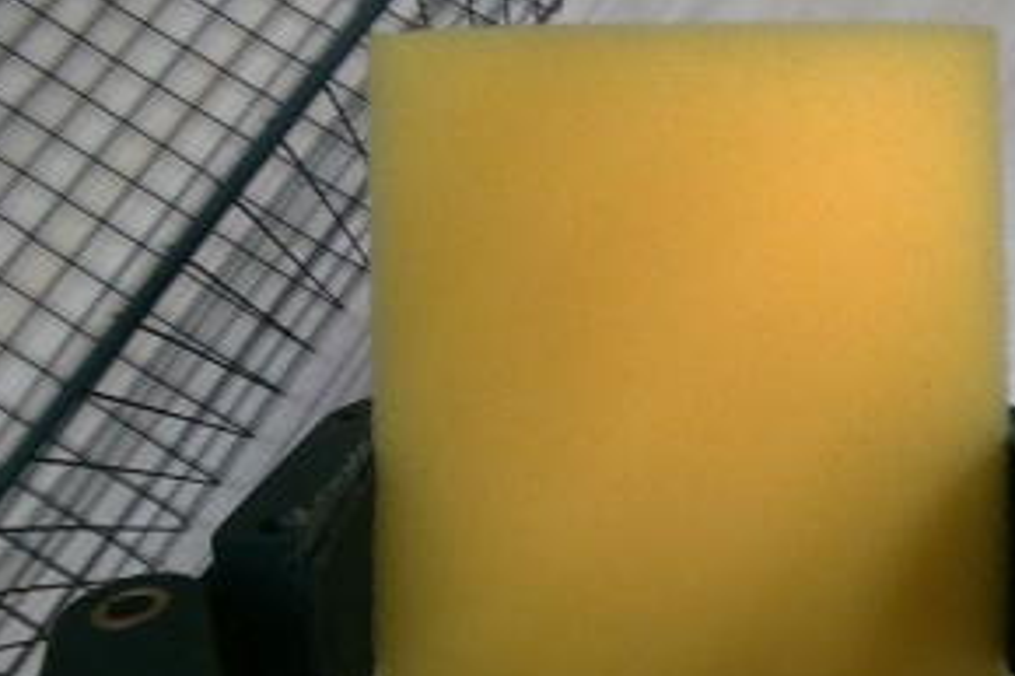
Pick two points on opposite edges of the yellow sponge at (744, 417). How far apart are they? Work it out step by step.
Actual span ≈ 6.3 cm
Endpoints: (375, 422), (1001, 414)
Span in the image = √((1001 − 375)² + (422 − 414)²) = 626 px
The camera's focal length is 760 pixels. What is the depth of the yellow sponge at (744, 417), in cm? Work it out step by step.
Distance = focal length × actual span ÷ span in the image = 760 × 6.3 ÷ 626 = 7.6 cm
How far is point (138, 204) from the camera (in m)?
0.20
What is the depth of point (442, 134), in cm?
7.1
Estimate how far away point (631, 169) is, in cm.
7.1
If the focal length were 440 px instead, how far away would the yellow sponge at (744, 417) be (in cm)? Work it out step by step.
Distance = focal length × actual span ÷ span in the image = 440 × 6.3 ÷ 626 = 4.4 cm
